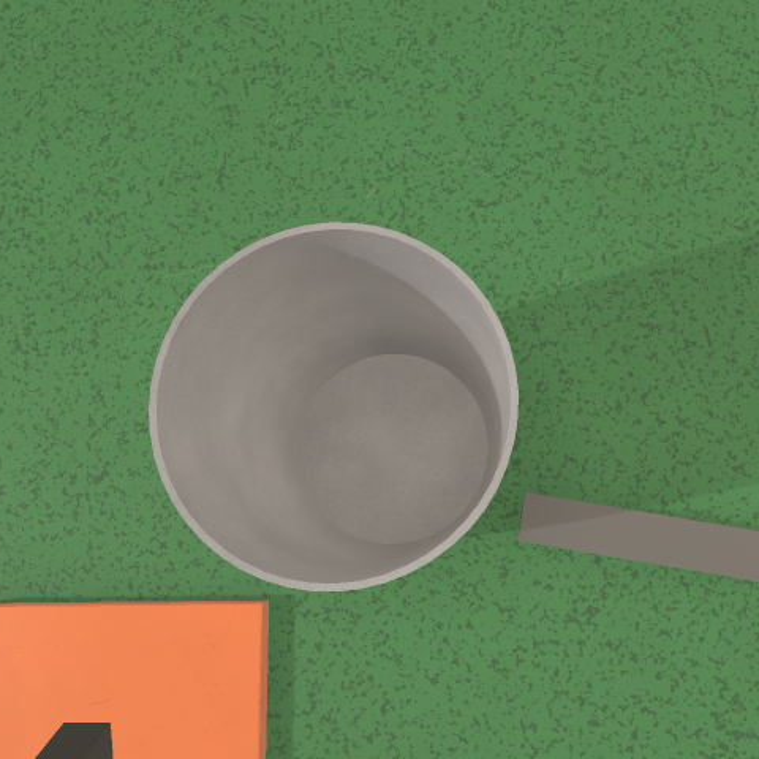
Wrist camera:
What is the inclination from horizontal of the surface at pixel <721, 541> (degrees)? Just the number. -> 0
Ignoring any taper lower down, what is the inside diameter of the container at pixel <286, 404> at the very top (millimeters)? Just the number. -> 73
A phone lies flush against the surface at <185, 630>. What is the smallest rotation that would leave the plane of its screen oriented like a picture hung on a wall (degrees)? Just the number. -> 90
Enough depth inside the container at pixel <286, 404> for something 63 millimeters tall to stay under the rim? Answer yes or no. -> yes
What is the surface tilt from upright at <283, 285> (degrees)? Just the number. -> 1
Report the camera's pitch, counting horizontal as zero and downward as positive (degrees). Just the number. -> 78
